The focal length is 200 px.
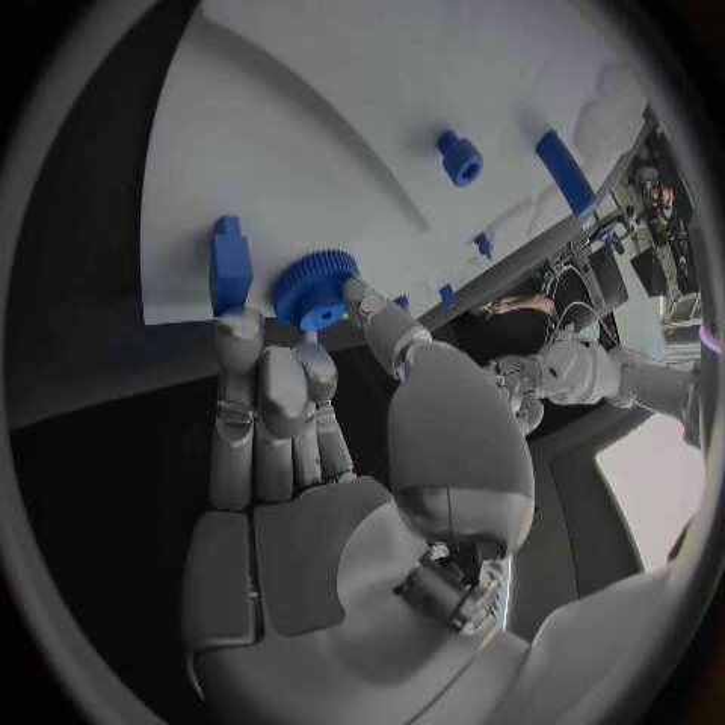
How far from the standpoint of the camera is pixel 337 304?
12.0cm

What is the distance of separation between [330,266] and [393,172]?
5.2cm

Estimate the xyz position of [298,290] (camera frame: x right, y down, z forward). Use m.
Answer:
(-0.033, -0.032, 0.108)

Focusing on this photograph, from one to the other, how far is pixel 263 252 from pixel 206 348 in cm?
10.7

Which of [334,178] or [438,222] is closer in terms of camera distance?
[334,178]

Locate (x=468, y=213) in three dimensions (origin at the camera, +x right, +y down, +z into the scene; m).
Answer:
(0.084, -0.089, 0.124)

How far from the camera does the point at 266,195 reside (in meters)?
0.062

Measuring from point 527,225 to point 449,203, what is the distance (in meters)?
0.167

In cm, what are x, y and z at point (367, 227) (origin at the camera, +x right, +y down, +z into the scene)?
(0.6, -6.0, 10.4)

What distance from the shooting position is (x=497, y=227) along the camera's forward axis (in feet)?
0.487

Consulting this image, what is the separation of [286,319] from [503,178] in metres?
0.164

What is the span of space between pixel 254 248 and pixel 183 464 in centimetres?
41.1

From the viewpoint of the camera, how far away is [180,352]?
128 mm

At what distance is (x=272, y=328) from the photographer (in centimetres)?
17.7

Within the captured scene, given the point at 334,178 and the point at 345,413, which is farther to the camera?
the point at 345,413

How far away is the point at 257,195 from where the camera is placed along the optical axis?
0.060 meters

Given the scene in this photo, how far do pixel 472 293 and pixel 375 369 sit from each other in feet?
1.775

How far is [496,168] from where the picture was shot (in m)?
0.082

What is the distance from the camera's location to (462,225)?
137 mm

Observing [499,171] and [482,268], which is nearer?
[499,171]

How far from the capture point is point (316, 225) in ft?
0.288

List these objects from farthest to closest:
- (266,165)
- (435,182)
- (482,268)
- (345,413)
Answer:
(345,413) → (482,268) → (435,182) → (266,165)

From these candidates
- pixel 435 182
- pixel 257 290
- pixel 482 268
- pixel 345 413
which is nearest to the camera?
pixel 435 182
